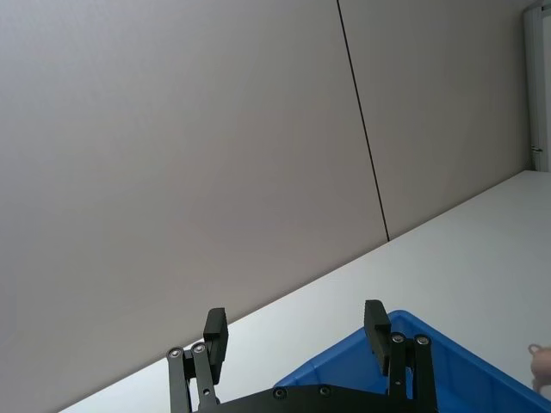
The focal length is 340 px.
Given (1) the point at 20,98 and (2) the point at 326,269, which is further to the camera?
(2) the point at 326,269

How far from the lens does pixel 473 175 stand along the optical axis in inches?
29.01

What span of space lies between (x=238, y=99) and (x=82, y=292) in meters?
0.36

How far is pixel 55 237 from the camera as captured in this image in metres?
0.46

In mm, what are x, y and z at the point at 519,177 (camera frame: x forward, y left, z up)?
(769, -556, 54)

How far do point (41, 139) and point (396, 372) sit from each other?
1.586ft

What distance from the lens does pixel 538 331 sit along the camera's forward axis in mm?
394

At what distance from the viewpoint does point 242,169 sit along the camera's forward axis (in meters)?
0.55

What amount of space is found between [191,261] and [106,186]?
16.8cm

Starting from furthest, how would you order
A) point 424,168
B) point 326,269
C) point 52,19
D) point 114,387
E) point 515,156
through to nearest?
1. point 515,156
2. point 424,168
3. point 326,269
4. point 114,387
5. point 52,19

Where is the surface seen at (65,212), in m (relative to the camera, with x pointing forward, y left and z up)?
(0.458, 0.288, -0.014)

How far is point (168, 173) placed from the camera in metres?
0.50

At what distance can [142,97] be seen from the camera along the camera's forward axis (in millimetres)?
472

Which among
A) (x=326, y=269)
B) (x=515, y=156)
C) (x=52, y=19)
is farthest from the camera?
(x=515, y=156)

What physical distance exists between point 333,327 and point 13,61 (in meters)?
0.55

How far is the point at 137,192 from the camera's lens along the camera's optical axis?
1.606ft

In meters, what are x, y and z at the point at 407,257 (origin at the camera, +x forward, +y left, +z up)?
(0.606, -0.234, -0.101)

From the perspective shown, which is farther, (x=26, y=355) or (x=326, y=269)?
(x=326, y=269)

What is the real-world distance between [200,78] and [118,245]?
0.891 ft

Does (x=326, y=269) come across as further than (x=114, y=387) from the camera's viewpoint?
Yes

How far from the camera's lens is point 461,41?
2.145ft

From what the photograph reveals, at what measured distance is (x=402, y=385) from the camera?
139mm

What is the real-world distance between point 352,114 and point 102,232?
44.9cm
